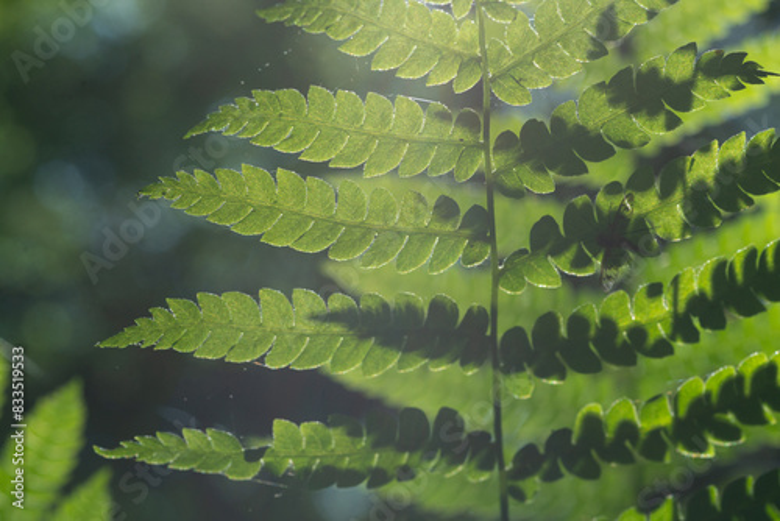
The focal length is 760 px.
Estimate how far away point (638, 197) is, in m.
0.170
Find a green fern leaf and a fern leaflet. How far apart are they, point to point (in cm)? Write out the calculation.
Green fern leaf: pixel (329, 450), depth: about 17.1 cm
Fern leaflet: pixel (315, 331), depth: about 17.7 cm
Difference across the image: about 2.6 cm
Depth difference = 17.7 - 17.1 = 0.6 cm
Straight-line distance = sqrt(difference across the image^2 + depth difference^2) = sqrt(2.6^2 + 0.6^2) = 2.7 cm
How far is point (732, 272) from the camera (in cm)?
15.9
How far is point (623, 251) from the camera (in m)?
0.173
